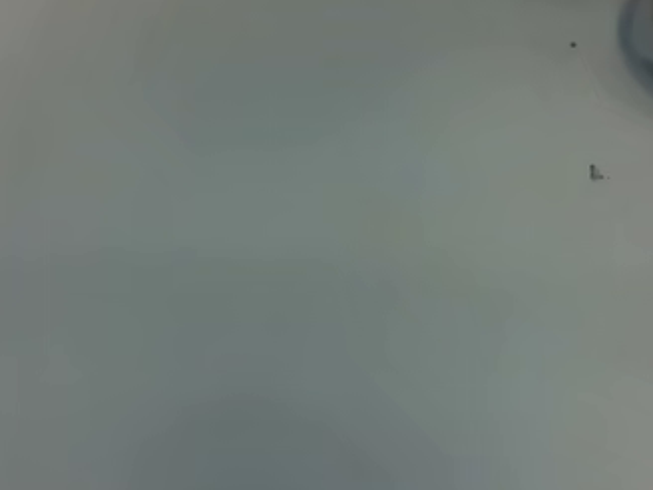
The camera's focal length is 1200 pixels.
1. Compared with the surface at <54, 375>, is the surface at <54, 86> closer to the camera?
No.
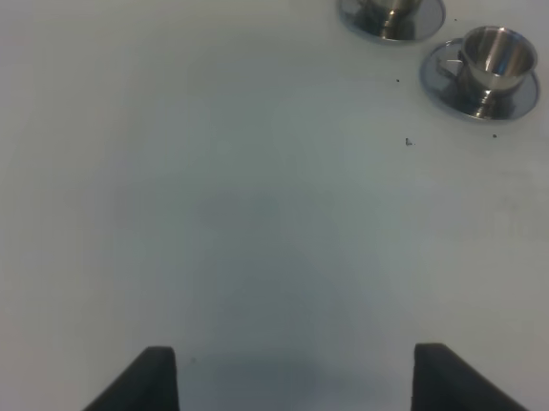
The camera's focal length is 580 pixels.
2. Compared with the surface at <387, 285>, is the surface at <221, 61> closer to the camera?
No.
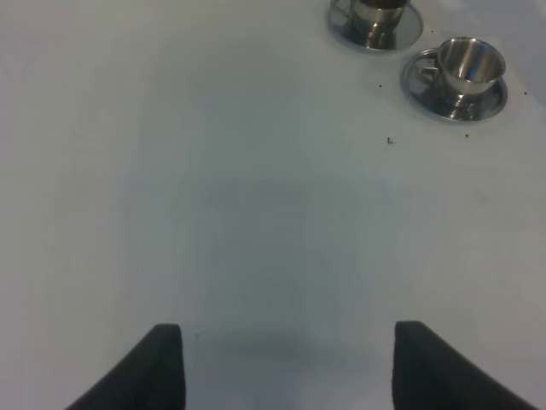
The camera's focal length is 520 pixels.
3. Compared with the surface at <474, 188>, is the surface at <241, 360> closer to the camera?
Yes.
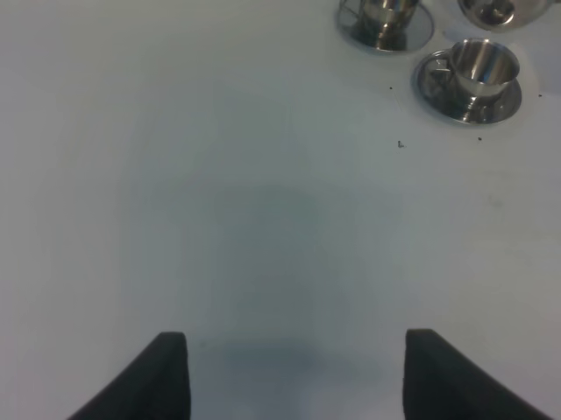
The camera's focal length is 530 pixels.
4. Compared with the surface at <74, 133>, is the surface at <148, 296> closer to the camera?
Yes.
